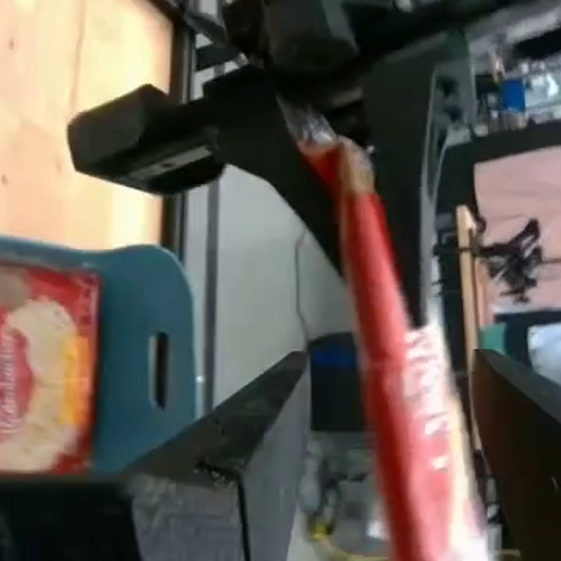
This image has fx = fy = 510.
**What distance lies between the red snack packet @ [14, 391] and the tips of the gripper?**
Close to 0.308 m.

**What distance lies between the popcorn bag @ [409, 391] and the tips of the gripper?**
Close to 0.018 m.

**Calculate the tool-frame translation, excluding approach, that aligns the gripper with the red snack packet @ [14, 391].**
Move 0.218 m left and 0.122 m down.

